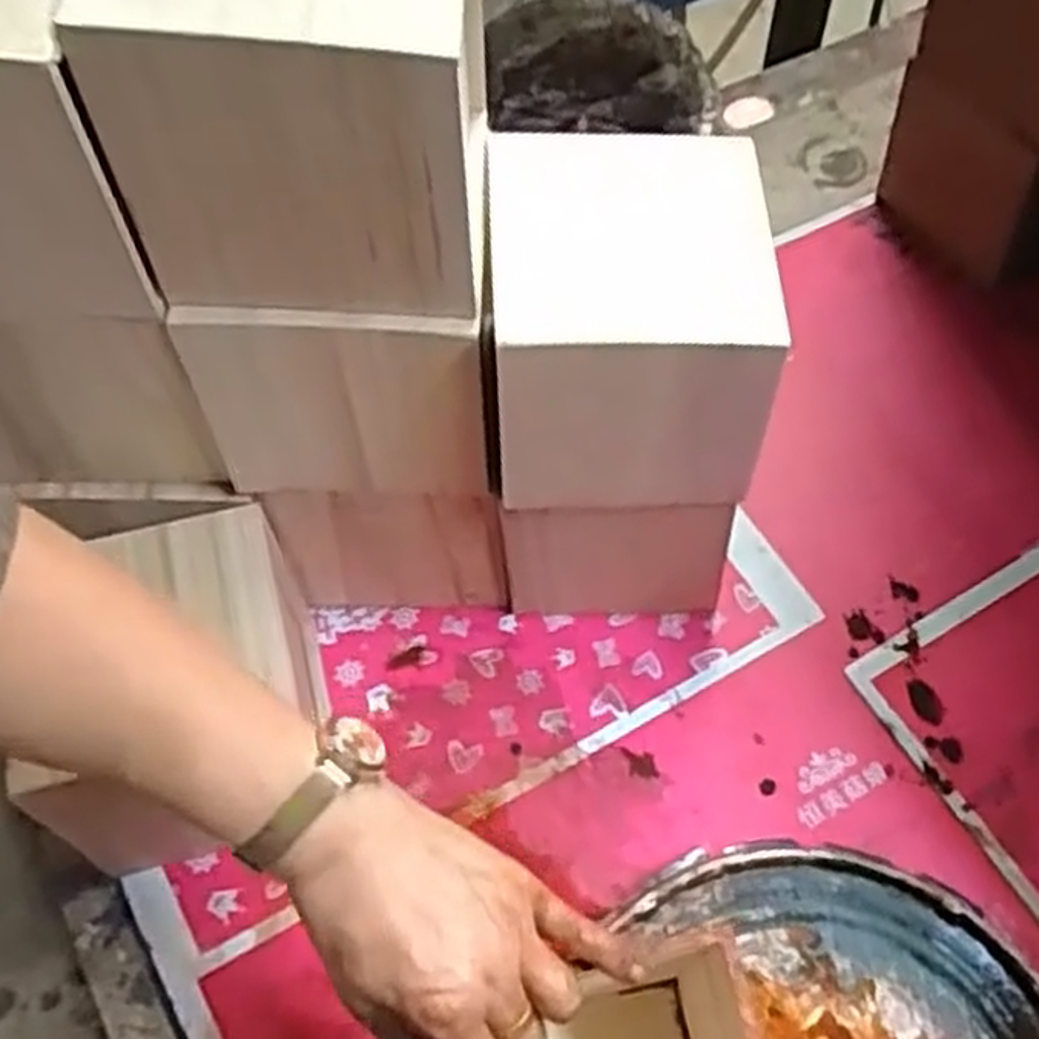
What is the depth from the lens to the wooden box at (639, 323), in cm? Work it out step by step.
Opposite edges: (634, 136), (634, 509)
Physical size across the view ~ 18.4 cm
Size in the image = 509 - 136 = 373 px
Focal length ~ 1130 px
Depth = focal length * physical size / size in the image = 1130 * 18.4 / 373 = 55.7 cm
